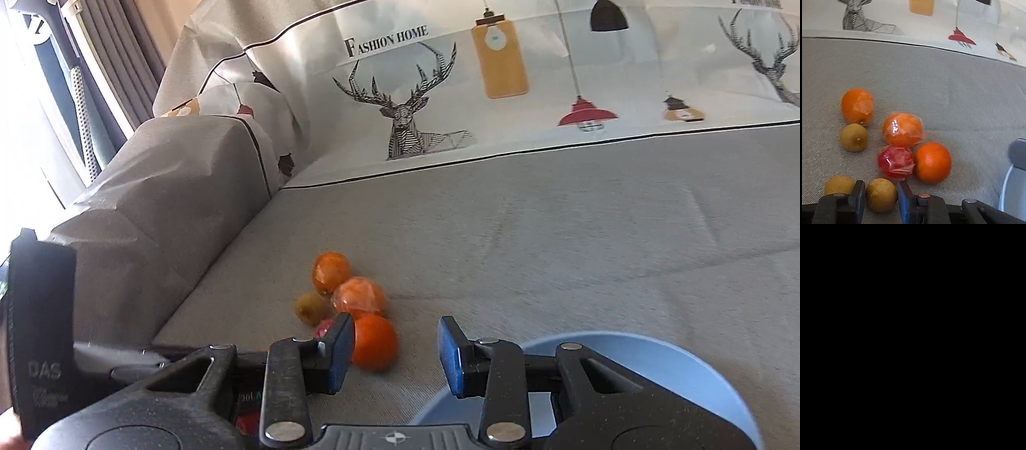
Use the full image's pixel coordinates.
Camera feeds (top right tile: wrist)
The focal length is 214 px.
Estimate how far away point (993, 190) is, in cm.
20.7
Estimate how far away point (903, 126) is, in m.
0.196
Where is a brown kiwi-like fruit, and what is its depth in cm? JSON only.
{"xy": [881, 195], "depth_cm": 14.1}
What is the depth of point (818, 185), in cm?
17.5
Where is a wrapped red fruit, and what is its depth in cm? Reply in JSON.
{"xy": [895, 163], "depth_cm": 18.0}
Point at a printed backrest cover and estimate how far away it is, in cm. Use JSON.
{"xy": [903, 1], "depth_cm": 40.8}
